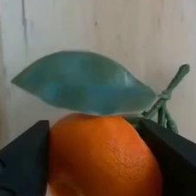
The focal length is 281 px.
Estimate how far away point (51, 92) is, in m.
0.101
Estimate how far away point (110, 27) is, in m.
0.133
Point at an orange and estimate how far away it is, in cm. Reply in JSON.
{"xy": [103, 175], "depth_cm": 8.0}
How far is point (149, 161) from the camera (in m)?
0.083
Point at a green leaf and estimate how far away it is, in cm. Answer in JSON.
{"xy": [80, 81], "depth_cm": 10.0}
